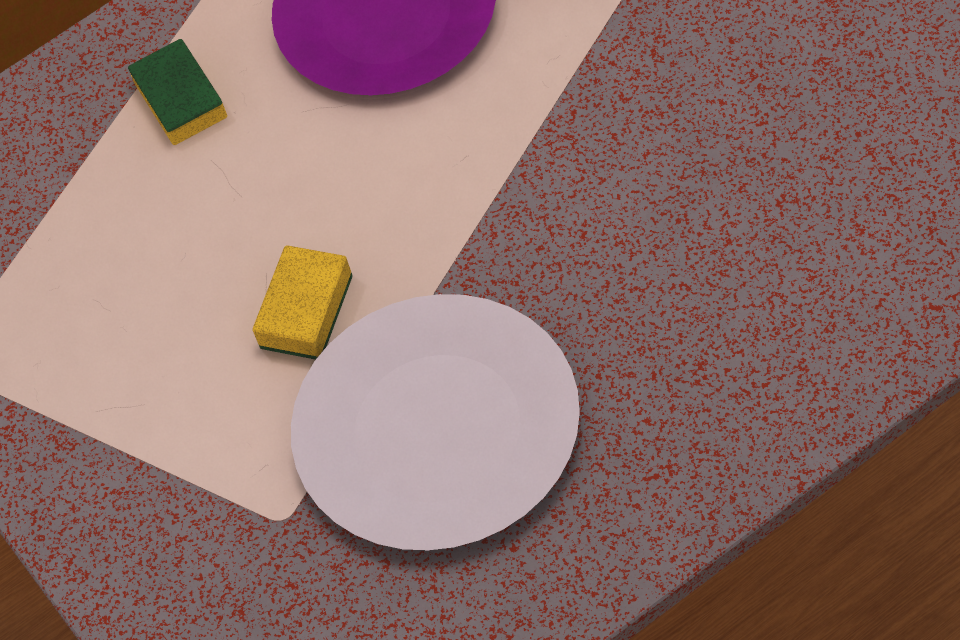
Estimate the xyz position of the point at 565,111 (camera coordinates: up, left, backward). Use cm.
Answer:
(20.5, -8.4, -269.0)

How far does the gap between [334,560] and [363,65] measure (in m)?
0.55

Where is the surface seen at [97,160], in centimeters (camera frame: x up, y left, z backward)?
(16.0, 38.4, -274.1)

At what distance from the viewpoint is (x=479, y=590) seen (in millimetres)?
2432

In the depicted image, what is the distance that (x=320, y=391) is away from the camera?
2.54 m

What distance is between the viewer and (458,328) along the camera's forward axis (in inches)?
100.88

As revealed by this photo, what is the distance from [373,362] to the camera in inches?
100.77

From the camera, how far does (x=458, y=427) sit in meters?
2.52

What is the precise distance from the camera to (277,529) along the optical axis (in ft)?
8.18

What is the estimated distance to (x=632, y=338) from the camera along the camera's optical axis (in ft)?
8.35

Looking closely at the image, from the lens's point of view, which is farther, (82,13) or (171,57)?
(82,13)

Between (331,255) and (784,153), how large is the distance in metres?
0.45

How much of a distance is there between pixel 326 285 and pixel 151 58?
348mm

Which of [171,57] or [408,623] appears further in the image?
[171,57]

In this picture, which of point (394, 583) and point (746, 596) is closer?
point (394, 583)

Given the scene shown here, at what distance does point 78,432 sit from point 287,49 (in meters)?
0.46

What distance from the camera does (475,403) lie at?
8.288 feet
